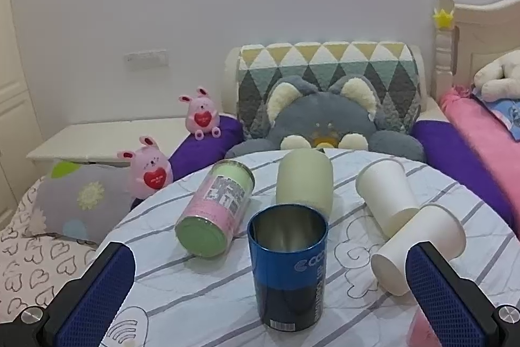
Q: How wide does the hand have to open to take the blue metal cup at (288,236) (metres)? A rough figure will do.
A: 0.06 m
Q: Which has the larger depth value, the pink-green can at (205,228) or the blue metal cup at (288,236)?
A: the pink-green can
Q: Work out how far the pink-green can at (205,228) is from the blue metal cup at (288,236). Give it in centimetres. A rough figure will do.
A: 11 cm
